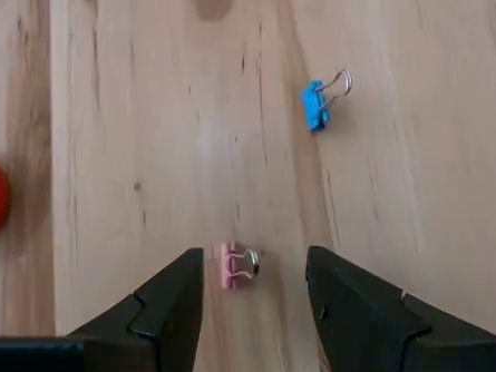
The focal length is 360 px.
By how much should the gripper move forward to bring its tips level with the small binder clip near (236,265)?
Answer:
1.1 centimetres
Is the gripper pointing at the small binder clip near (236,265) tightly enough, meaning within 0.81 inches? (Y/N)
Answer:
Y
